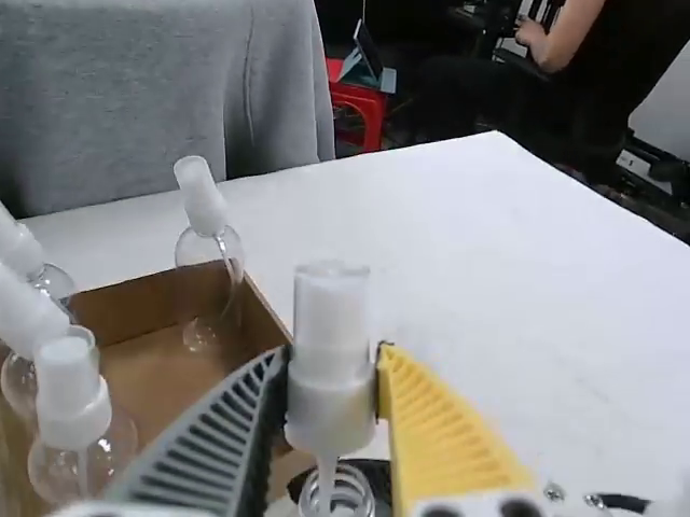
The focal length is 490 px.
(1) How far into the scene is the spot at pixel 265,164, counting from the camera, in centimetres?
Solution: It's about 59.9 centimetres away.
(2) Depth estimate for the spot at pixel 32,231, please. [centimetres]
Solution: Its depth is about 43.6 centimetres.
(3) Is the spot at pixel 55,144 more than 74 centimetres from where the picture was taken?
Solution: No.
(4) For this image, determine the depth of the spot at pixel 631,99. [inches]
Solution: I'd say 62.4 inches.
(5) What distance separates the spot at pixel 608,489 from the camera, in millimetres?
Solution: Roughly 310 millimetres from the viewpoint.
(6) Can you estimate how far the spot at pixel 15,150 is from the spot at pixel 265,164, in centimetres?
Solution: The distance is about 25.8 centimetres.
